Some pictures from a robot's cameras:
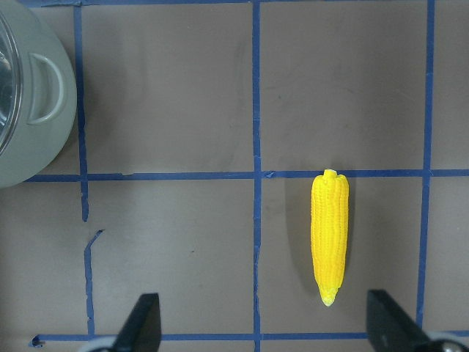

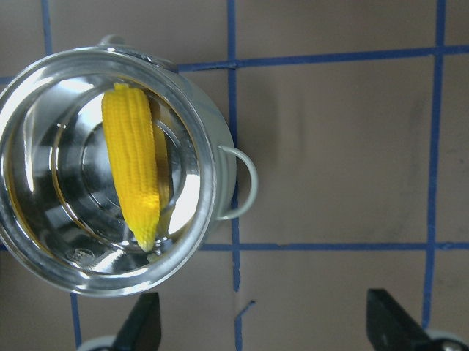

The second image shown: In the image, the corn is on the left.
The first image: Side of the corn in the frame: right.
